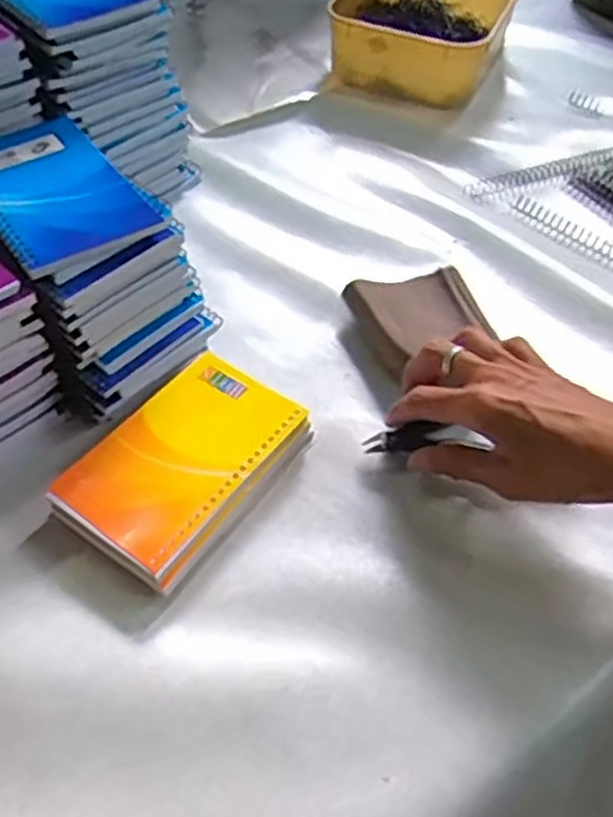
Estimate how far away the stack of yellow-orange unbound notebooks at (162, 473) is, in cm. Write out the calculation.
Endpoints: (253, 378), (99, 550)
Physical span ≈ 12.9 cm
Apparent span = √((253 − 99)² + (550 − 378)²) = 231 px
Focal length ≈ 790 px
Depth = focal length × physical span ÷ apparent span = 790 × 12.9 ÷ 231 = 44.1 cm
